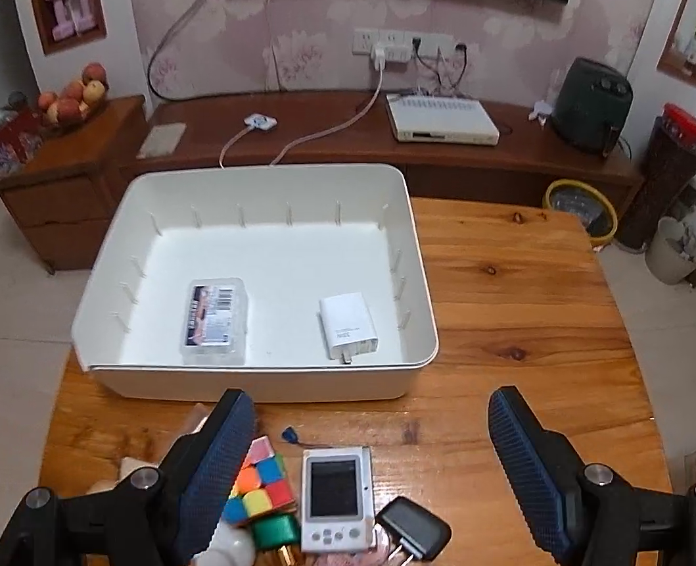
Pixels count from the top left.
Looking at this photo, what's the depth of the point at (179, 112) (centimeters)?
~122.4 centimeters
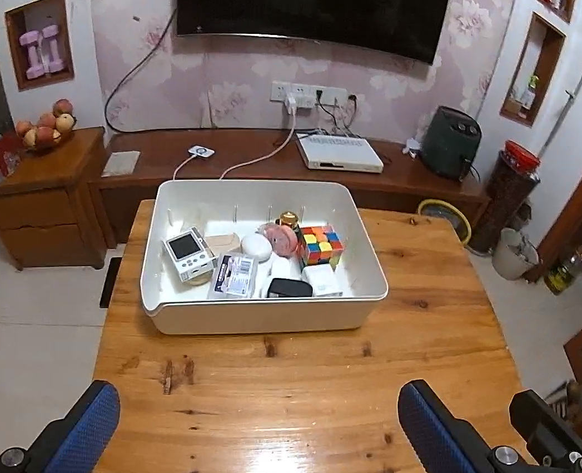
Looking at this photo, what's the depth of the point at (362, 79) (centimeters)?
~137.9 centimeters
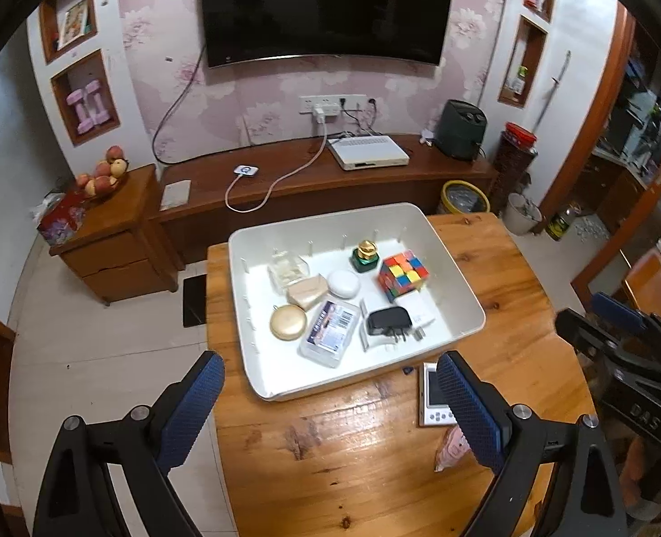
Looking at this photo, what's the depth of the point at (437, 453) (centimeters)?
~28.6 centimeters
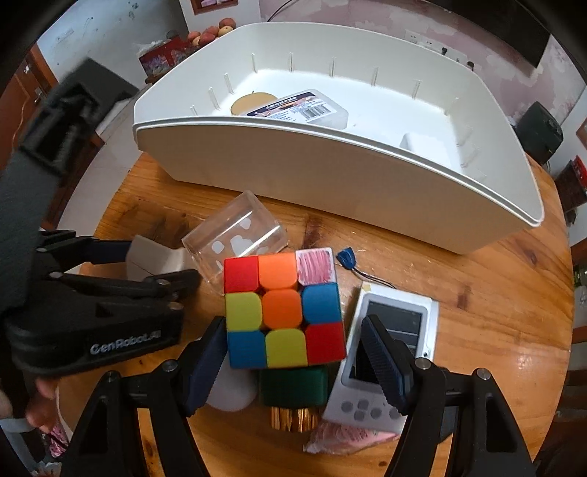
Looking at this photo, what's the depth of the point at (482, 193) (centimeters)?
~8.1 centimeters
